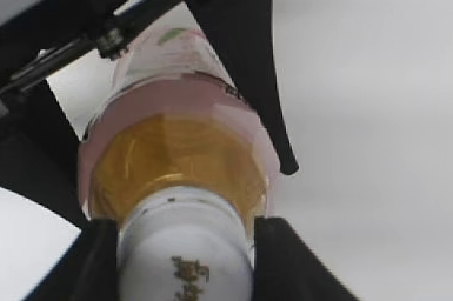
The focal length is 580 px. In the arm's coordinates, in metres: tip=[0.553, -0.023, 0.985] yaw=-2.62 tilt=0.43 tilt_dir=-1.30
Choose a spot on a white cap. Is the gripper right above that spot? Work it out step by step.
White cap: pixel (185, 283)
Spot straight below the gripper: (187, 262)
Offset right in the image ≈ -0.002 m
Offset up in the image ≈ -0.002 m
Image right, in the arm's axes = (cos(yaw), sin(yaw)) = (cos(-2.62), sin(-2.62)) = (-0.867, -0.498)
Image up, in the arm's axes = (-sin(yaw), cos(yaw)) = (0.498, -0.867)
Move = offset right × image right + offset up × image up = -0.002 × (-0.867, -0.498) + (-0.002) × (0.498, -0.867) = (0.001, 0.003) m
New position = tip + move = (0.553, -0.023) + (0.001, 0.003) = (0.554, -0.020) m
Distance to move = √(0.001² + 0.003²) = 0.003 m
Lined up (within 0.02 m)? 0.003 < 0.02, so yes
